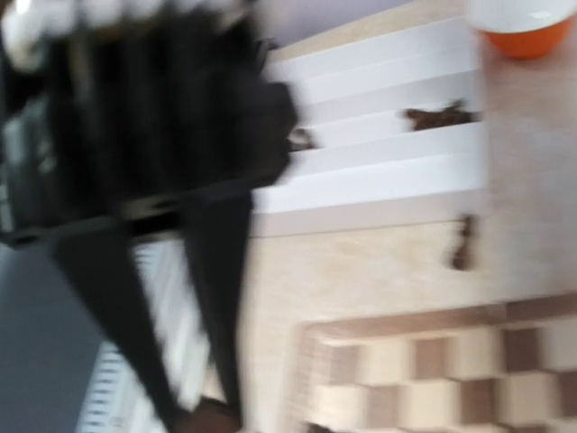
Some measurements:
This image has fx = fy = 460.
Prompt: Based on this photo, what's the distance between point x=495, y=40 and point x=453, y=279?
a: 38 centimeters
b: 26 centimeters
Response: b

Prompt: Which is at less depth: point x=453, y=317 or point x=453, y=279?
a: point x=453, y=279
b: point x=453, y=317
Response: b

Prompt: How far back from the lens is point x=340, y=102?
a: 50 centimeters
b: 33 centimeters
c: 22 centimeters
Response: a

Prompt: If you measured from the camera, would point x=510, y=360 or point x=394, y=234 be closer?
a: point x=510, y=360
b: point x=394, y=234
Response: a

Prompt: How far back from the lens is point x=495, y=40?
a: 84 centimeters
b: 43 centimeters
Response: b

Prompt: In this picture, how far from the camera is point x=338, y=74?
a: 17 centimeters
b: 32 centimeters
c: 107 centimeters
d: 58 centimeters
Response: d

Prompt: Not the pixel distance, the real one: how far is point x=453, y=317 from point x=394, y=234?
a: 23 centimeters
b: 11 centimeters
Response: b

